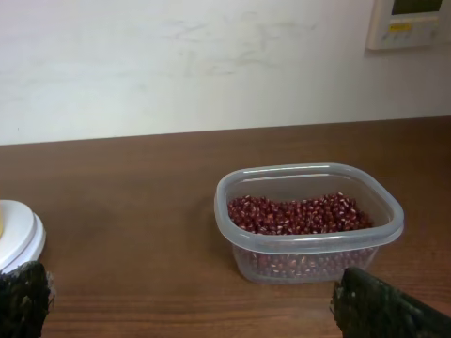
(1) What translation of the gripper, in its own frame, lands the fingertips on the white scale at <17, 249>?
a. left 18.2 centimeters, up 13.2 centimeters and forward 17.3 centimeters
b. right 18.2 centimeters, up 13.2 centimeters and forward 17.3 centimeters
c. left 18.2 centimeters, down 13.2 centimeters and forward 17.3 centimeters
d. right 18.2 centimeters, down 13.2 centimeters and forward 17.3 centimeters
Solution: c
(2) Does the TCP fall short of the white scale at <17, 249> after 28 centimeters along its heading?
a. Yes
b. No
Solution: b
